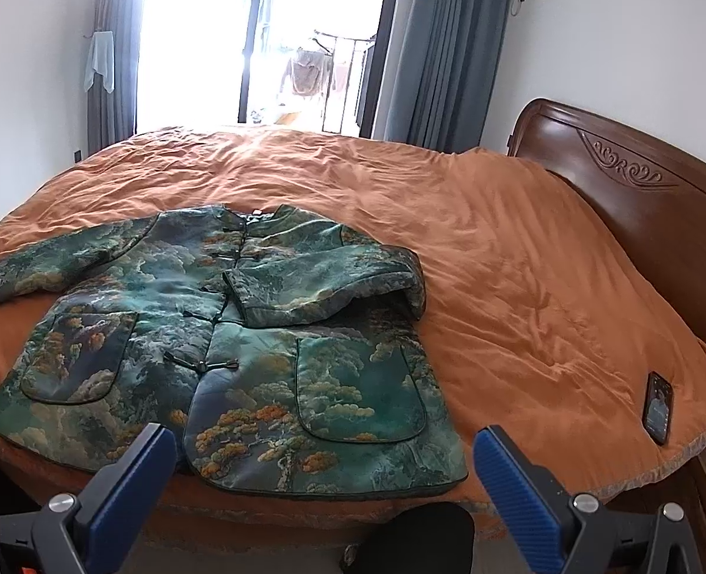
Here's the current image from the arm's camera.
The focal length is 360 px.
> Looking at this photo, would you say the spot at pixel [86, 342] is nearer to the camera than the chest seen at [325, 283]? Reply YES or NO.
YES
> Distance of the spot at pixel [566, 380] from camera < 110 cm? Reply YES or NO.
YES
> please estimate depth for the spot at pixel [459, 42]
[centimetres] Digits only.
211.3
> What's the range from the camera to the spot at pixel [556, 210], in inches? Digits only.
44.1
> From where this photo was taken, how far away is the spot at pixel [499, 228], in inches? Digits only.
40.1
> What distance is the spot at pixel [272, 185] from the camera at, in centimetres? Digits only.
93.3
